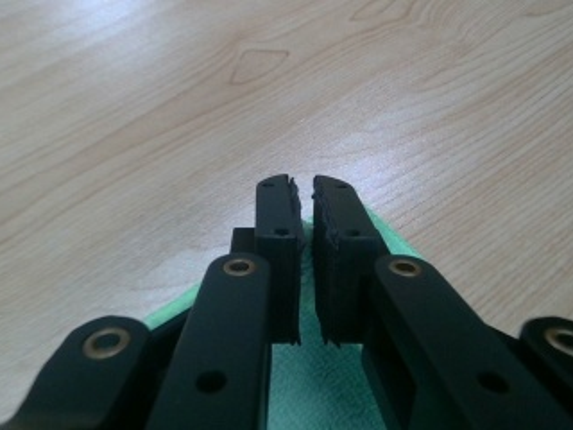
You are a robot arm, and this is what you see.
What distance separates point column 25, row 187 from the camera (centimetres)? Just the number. 13.8
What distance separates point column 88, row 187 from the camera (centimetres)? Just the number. 14.0
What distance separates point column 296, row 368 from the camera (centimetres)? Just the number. 10.6
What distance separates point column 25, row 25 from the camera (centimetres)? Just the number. 16.5
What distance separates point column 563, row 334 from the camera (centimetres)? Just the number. 6.3
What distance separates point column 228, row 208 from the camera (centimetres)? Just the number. 14.3
